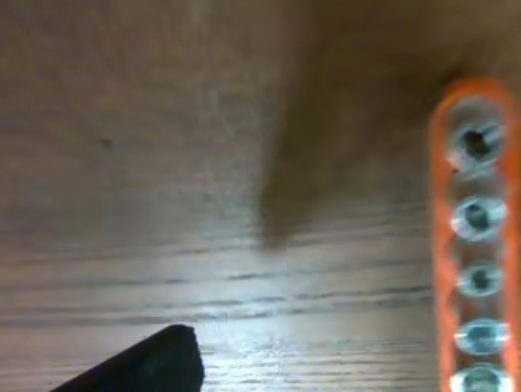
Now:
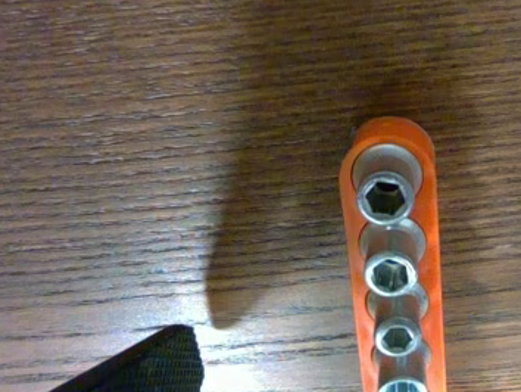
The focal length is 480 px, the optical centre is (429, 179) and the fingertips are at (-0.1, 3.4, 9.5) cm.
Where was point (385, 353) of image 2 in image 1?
[466, 294]
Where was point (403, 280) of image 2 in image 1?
[486, 226]
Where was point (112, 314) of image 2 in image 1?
[211, 263]
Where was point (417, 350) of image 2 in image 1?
[495, 294]
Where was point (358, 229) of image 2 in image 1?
[443, 178]
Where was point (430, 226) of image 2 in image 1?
[513, 176]
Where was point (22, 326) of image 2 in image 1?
[132, 273]
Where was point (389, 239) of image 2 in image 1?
[474, 187]
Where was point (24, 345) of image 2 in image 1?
[132, 290]
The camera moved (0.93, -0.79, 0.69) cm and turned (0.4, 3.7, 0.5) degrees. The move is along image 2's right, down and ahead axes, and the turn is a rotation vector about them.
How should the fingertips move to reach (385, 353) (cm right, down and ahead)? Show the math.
Match in image 1: (466, 294)
Lens distortion: small
With the camera's turn undone = (466, 294) rotated by (-0.4, -3.7, -0.5) degrees = (436, 297)
Shift in y = 297 - 353 = -56 px
Pixels from centre = 297 - 179 = 118 px
Depth = (focal length * move down - pixels from centre * move ahead) / shift = (480 * (-0.79) - 118 * 0.69) / (-56) = (-379.2 - 81.42) / (-56) = -460.62 / (-56) = 8.2 cm
Right of the camera = (x - centre x) * depth / focal length = (385 - 429) * 8.2 / 480 = -0.8 cm
Down from the camera = (y - centre y) * depth / focal length = (353 - 179) * 8.2 / 480 = 3.0 cm
Offset = (right, down, depth) - fingertips = (-0.8, 3.0, 8.2) - (-0.1, 3.4, 9.5) = (-0.7, -0.4, -1.3) cm
Would the fingertips close on that exact spot? yes
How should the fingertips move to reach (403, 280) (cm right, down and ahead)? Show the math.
Match in image 1: (486, 226)
Lens distortion: small
With the camera's turn undone = (486, 226) rotated by (-0.4, -3.7, -0.5) degrees = (455, 229)
Shift in x = 455 - 403 = 52 px
Pixels from centre = 455 - 429 = 26 px
Depth = (focal length * move right - pixels from centre * move ahead) / shift = (480 * 0.93 - 26 * 0.69) / 52 = (446.4 - 17.94) / 52 = 428.46 / 52 = 8.2 cm
Right of the camera = (x - centre x) * depth / focal length = (403 - 429) * 8.2 / 480 = -0.4 cm
Down from the camera = (y - centre y) * depth / focal length = (280 - 179) * 8.2 / 480 = 1.7 cm
Offset = (right, down, depth) - fingertips = (-0.4, 1.7, 8.2) - (-0.1, 3.4, 9.5) = (-0.3, -1.7, -1.3) cm
Would the fingertips close on that exact spot? no
